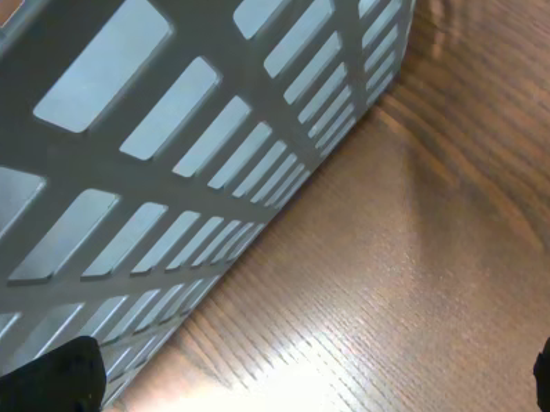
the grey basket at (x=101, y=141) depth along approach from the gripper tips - 1.0 centimetres.
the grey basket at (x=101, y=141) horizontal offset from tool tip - Left 3.9 centimetres.
